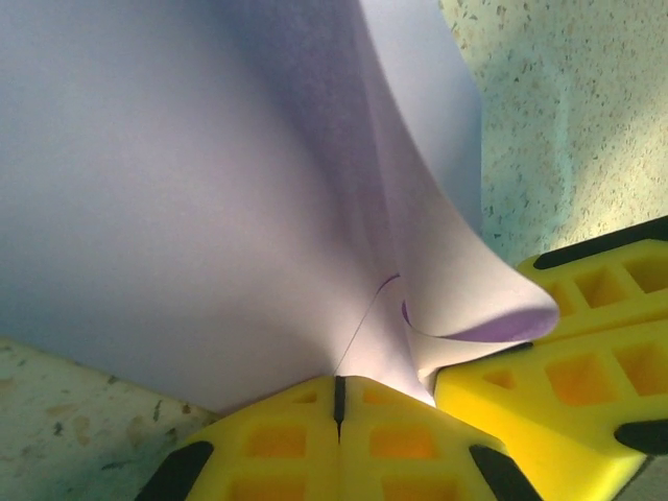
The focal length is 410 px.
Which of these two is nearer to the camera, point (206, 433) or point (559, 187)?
point (206, 433)

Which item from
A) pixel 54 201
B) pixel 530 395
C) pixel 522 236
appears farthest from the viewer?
pixel 522 236

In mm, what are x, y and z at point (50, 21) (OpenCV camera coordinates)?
(-35, -28, 50)

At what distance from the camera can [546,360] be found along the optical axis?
0.084 meters

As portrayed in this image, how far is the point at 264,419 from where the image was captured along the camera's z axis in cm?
7.0

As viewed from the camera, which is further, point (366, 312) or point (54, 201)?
point (366, 312)

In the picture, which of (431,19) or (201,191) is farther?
(431,19)

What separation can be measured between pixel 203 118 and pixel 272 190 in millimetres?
17

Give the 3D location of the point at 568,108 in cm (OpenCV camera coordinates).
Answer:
(8.8, -5.4, 15.2)

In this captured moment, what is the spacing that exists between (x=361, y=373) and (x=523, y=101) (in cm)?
9.9

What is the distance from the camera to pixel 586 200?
18.2 cm

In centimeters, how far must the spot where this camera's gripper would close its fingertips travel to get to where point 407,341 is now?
2.3

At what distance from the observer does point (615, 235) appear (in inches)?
3.87

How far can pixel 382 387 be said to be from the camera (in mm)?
83

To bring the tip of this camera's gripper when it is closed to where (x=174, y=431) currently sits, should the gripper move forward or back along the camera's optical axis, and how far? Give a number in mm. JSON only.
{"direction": "back", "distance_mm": 22}

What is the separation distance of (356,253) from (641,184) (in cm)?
23.4

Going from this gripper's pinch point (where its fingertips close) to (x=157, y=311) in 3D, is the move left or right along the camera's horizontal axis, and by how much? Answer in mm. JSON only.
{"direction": "left", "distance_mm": 30}

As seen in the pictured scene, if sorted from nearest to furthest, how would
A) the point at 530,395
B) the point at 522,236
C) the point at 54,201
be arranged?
1. the point at 54,201
2. the point at 530,395
3. the point at 522,236

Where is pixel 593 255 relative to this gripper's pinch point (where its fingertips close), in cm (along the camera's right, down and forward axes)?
(6.1, -3.3, 0.4)

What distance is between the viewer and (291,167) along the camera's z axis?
0.248ft

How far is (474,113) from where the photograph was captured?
112 mm

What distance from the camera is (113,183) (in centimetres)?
5.9

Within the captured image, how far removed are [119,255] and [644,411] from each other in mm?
92

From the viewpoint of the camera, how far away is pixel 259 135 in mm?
71

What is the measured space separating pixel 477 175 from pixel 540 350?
54 mm

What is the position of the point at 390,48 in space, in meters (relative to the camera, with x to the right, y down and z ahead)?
(0.012, -0.043, 0.086)
